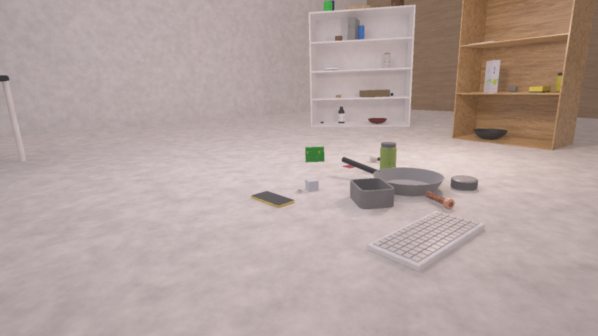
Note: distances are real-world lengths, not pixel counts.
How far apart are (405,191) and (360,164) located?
260 millimetres

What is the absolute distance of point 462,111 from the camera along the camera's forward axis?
221.1cm

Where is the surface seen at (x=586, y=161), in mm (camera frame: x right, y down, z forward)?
(1273, -28, 1503)

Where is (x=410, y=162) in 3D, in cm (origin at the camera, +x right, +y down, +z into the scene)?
(52.2, -2.7, 158.9)

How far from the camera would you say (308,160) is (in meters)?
1.652

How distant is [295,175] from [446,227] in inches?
28.01

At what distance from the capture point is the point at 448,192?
114.5 cm

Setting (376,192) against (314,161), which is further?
(314,161)

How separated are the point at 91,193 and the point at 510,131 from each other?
91.23 inches

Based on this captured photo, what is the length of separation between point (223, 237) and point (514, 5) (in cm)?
220.7

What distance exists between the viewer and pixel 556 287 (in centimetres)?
61.0

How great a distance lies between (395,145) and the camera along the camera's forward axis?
55.49 inches

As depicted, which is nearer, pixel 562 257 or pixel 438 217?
pixel 562 257

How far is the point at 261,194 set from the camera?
3.794ft

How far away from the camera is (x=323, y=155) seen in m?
1.648

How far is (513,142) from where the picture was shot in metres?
1.980

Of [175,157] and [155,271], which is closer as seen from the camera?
[155,271]
